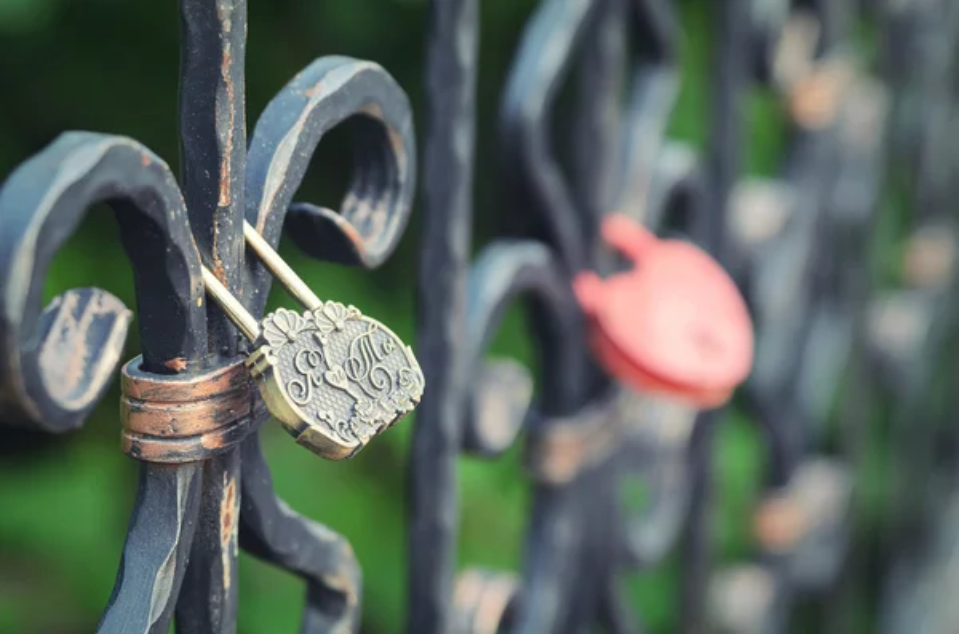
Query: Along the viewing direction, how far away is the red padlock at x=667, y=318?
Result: roughly 692 millimeters
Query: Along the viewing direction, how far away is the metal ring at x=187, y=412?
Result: roughly 462 millimeters
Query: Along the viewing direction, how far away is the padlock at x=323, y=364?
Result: roughly 462 millimeters
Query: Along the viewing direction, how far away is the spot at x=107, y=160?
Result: roughly 430 millimeters
